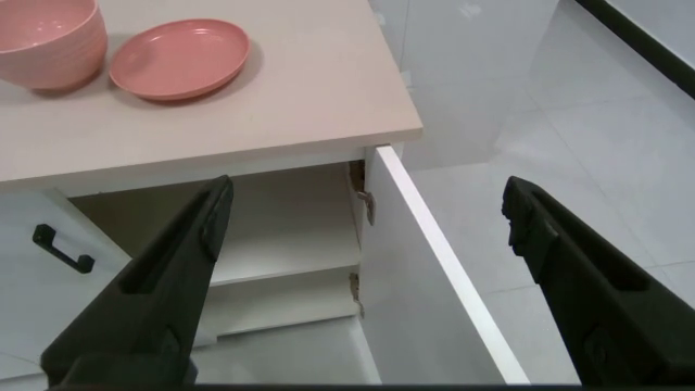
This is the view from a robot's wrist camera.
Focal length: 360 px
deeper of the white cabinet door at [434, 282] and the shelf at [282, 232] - The shelf.
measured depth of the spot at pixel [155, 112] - 390 mm.
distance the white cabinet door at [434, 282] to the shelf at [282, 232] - 433 mm.
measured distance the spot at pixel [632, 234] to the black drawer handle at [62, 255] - 1454 mm.
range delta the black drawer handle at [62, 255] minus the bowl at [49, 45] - 84 mm.
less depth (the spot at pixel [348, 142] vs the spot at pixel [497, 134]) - The spot at pixel [348, 142].
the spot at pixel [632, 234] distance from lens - 1126 mm.
